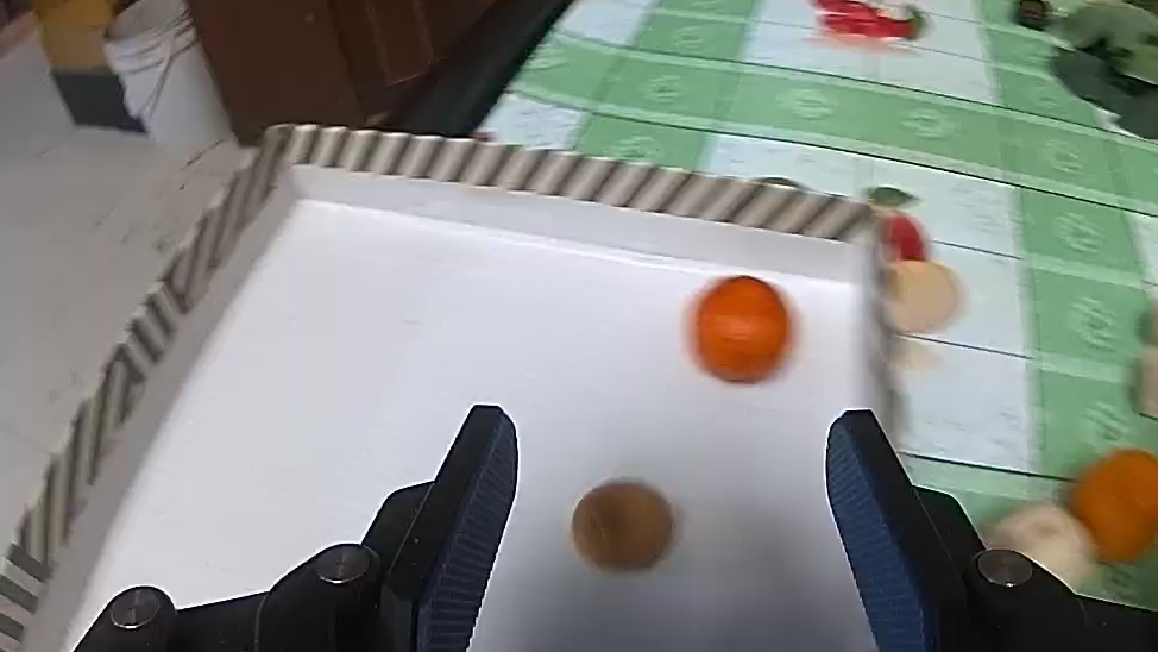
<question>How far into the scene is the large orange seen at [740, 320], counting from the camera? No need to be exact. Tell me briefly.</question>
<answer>That's 214 millimetres.</answer>
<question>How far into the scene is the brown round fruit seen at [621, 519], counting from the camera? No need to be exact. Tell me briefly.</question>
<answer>That's 182 millimetres.</answer>
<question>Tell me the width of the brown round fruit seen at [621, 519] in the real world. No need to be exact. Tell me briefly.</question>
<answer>Maybe 27 millimetres.</answer>
